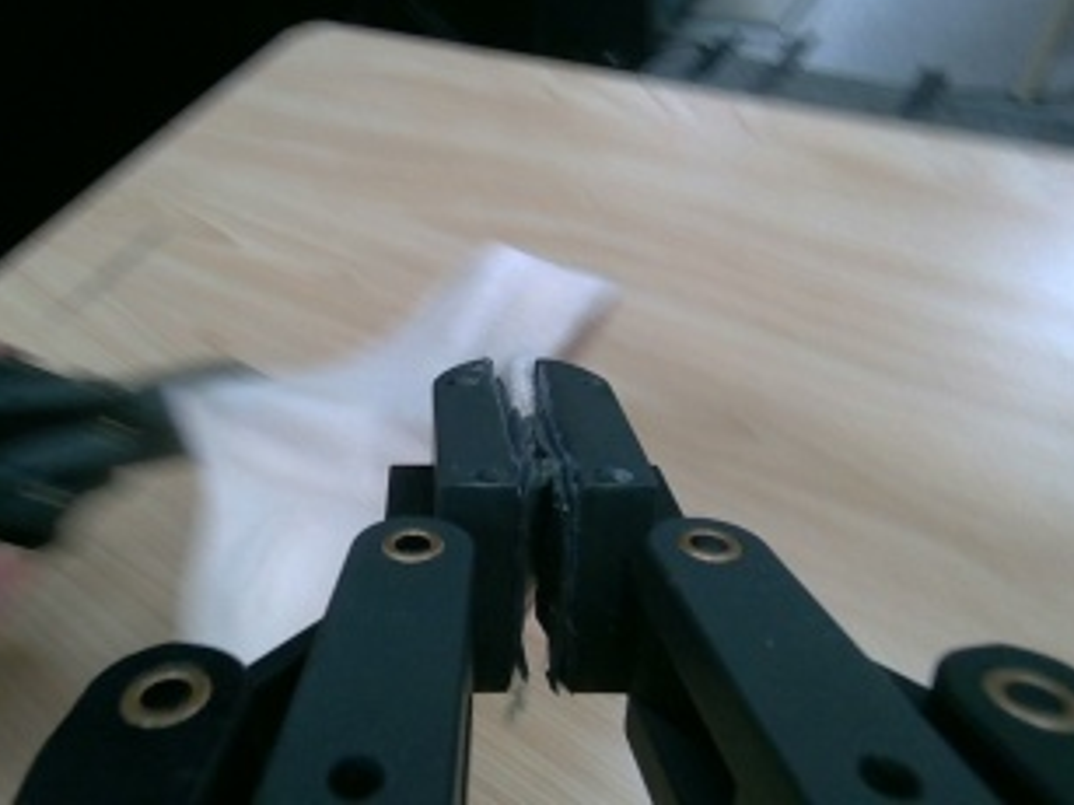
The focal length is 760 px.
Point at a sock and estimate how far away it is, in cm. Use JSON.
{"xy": [309, 474], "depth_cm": 29.2}
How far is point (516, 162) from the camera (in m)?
0.393
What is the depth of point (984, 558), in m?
0.225
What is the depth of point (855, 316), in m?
0.288
